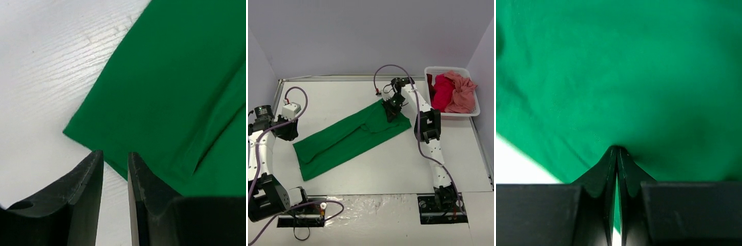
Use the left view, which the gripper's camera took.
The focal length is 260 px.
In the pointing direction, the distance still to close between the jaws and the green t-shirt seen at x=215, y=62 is 137 mm.
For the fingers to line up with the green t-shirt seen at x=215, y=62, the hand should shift 96 mm to the right.
